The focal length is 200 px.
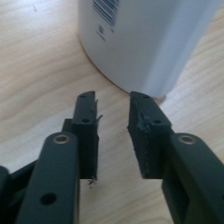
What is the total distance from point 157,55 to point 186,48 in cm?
1.7

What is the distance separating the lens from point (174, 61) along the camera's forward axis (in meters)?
0.128

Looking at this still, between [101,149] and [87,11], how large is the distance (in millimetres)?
96

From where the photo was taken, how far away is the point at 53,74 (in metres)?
0.162

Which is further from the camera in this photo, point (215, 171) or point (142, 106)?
point (142, 106)

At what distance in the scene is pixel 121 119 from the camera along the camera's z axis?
0.498 feet

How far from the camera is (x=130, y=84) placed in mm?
151

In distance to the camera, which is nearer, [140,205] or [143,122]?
[143,122]

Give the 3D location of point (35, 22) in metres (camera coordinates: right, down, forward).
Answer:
(-0.072, -0.084, 0.184)

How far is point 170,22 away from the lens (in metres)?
0.105

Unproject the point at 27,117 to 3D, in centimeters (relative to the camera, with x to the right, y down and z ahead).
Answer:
(-6.1, 0.4, 14.2)

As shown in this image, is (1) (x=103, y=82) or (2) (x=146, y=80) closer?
(2) (x=146, y=80)

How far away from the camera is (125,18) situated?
11.4cm

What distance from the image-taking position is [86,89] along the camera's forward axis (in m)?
0.159

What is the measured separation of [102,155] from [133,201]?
3.5cm

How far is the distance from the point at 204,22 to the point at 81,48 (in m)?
0.101

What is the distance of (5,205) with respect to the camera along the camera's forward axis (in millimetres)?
55

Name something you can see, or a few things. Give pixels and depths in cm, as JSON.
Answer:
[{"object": "pump bottle", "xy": [145, 42], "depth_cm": 11.9}]
